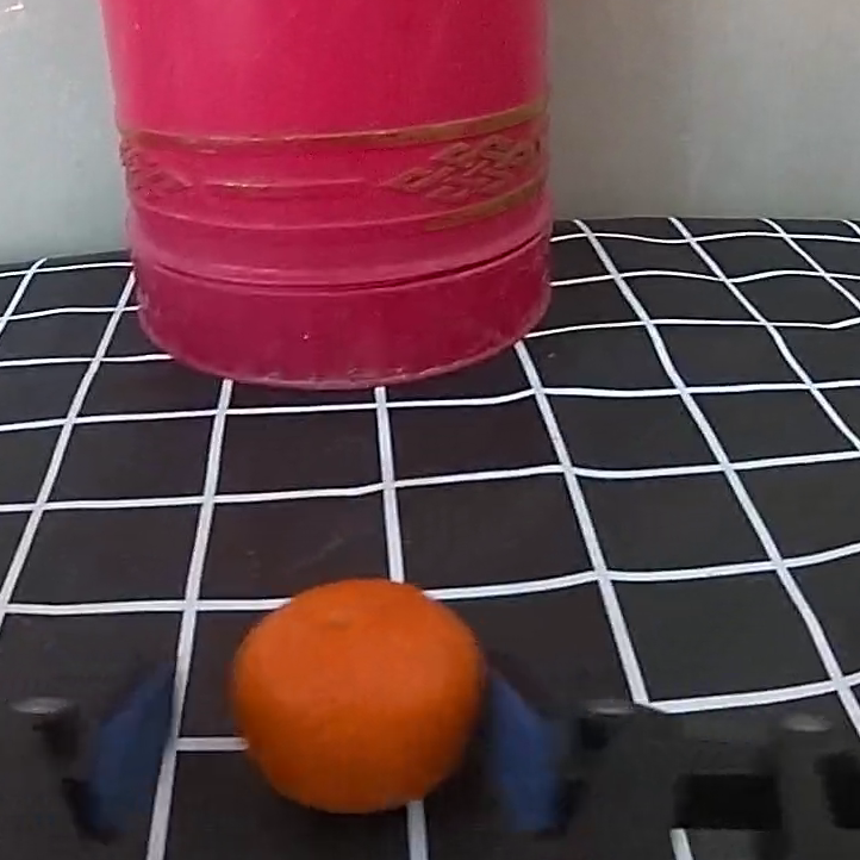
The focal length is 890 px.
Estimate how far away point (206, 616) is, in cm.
19.2
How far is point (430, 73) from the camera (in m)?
0.222
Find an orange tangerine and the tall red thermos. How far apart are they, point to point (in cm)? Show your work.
Orange tangerine: pixel (356, 695), depth ≈ 12.1 cm
Tall red thermos: pixel (336, 10), depth ≈ 20.6 cm
Difference across the image ≈ 14.7 cm
Depth difference = 20.6 − 12.1 = 8.5 cm
Distance = √(difference across the image² + depth difference²) = √(14.7² + 8.5²) = 17.0 cm
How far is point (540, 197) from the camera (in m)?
0.276
